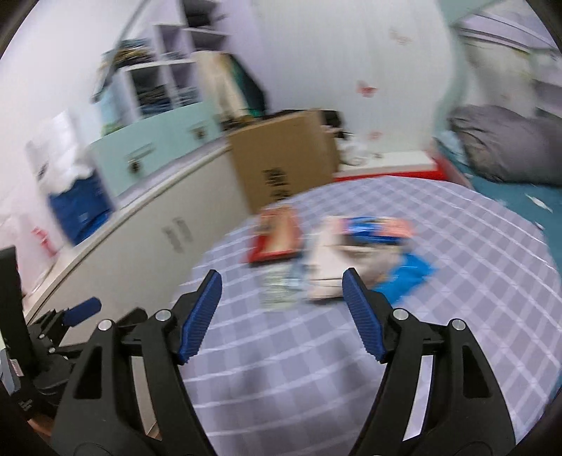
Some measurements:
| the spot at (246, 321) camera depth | 22.3 cm. |
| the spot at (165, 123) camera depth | 82.3 cm. |
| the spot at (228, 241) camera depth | 38.4 cm. |
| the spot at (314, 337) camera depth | 18.6 cm. |
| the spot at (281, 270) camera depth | 28.2 cm. |
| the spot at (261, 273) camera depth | 28.8 cm. |
